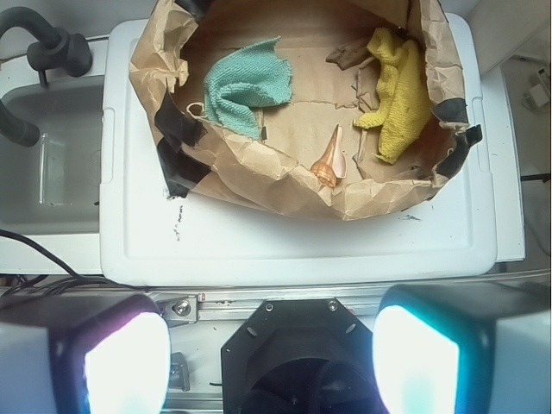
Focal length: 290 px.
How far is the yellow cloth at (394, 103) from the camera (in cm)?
26.8
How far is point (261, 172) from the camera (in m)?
0.175
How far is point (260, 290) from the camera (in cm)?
28.4
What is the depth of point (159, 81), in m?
0.194
